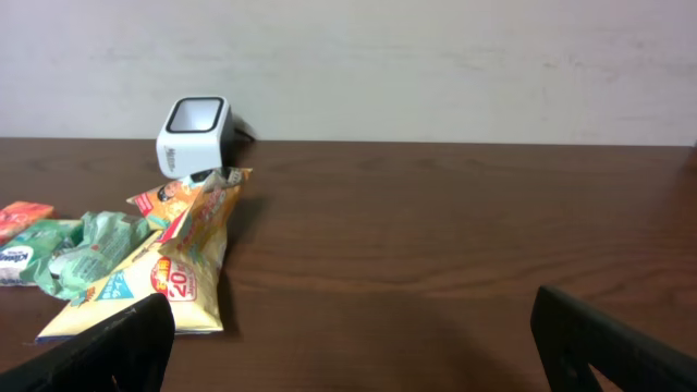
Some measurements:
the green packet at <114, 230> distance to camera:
35cm.
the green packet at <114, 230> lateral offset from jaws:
23cm to the left.
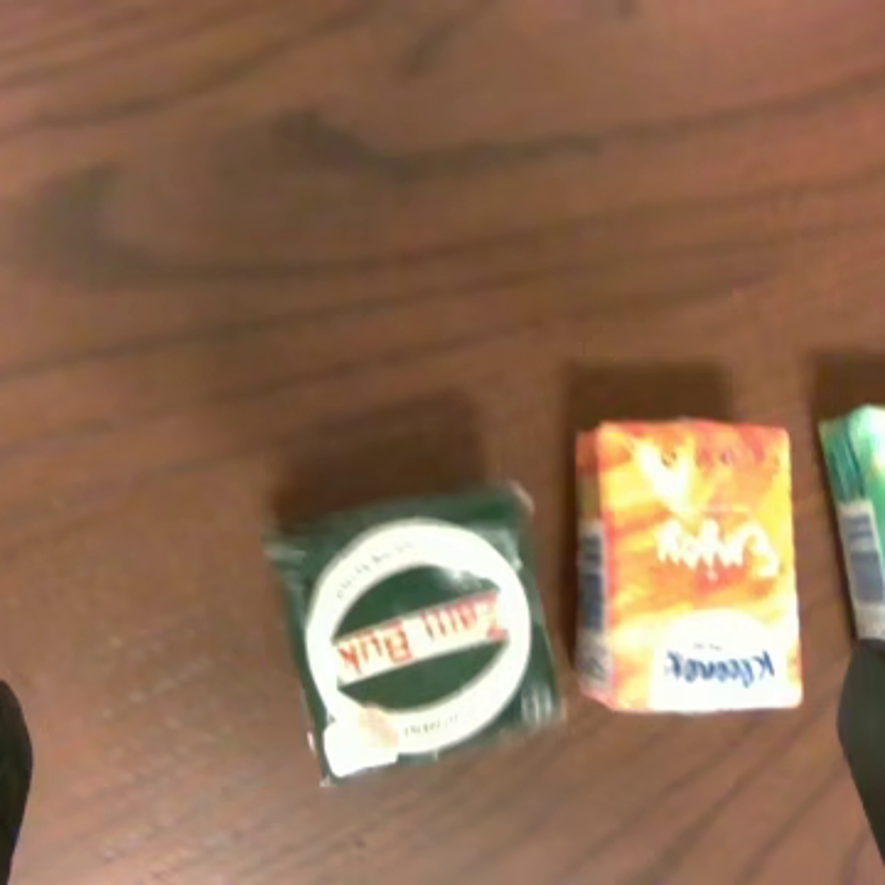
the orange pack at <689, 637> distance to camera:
22cm.
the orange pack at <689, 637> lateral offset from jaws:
7cm to the right.
